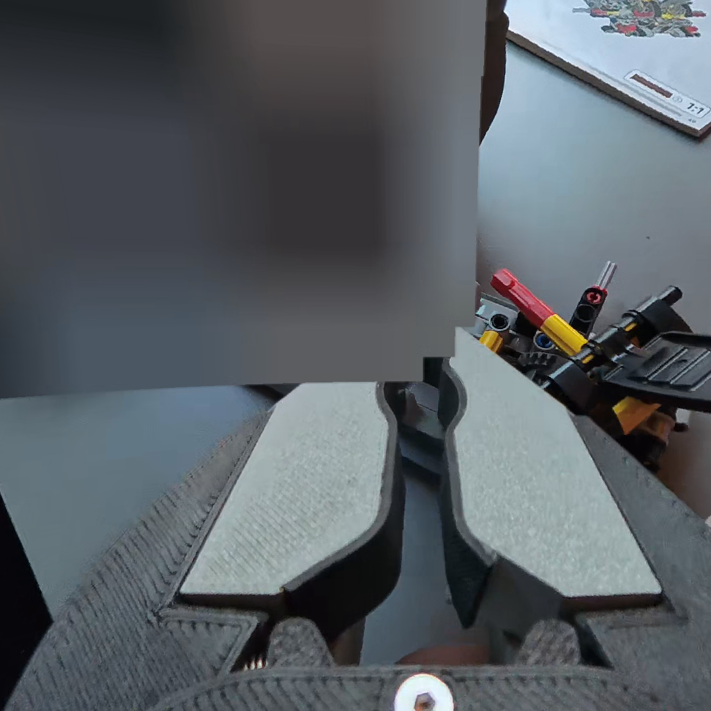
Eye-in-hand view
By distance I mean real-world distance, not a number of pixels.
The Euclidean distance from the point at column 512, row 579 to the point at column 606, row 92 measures 11 inches.
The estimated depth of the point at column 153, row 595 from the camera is 3 inches.
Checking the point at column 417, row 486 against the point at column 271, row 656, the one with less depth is the point at column 271, row 656.
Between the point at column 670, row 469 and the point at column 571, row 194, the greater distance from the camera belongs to the point at column 571, row 194.
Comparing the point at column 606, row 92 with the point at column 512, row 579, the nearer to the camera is the point at column 512, row 579.
